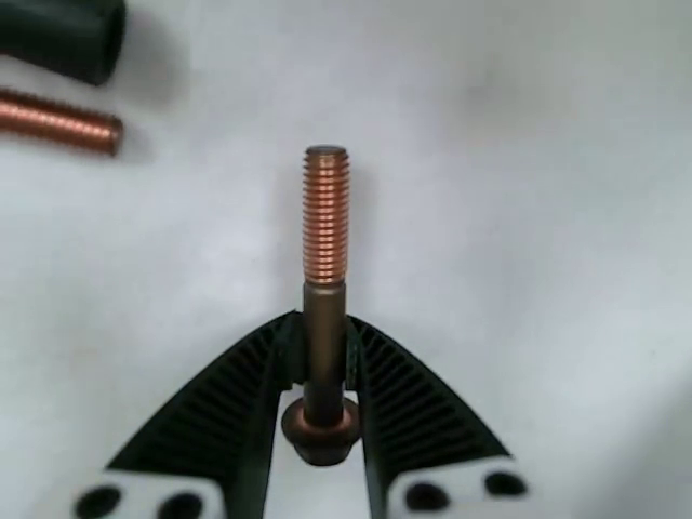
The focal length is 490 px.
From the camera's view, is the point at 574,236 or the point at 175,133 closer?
the point at 175,133

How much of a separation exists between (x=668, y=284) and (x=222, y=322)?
0.136 m

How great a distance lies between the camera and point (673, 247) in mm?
148

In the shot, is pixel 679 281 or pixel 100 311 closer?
pixel 100 311

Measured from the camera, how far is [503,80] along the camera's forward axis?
118mm

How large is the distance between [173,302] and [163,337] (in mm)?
11

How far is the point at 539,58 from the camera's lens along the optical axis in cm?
11.8

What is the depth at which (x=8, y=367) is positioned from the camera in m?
0.125

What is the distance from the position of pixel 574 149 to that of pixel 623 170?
17mm

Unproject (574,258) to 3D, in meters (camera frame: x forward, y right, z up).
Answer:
(0.143, 0.067, 0.000)

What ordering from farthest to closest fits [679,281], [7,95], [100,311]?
[679,281]
[100,311]
[7,95]

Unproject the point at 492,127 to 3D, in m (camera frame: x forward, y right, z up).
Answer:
(0.122, 0.037, 0.033)

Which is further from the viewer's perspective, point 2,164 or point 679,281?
point 679,281

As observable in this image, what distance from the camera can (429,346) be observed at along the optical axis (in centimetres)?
14.6

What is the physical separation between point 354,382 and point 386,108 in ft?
0.213

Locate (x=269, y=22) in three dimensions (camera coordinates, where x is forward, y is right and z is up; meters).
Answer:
(0.104, -0.016, 0.050)

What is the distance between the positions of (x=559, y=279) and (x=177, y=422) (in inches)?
4.38

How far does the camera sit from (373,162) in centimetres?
12.1

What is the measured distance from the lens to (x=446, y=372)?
152 mm

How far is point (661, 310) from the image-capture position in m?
0.156

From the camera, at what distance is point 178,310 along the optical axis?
0.127 metres

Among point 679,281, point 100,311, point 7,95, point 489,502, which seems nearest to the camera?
point 489,502

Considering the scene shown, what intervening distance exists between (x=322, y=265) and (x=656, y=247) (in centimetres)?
10.5
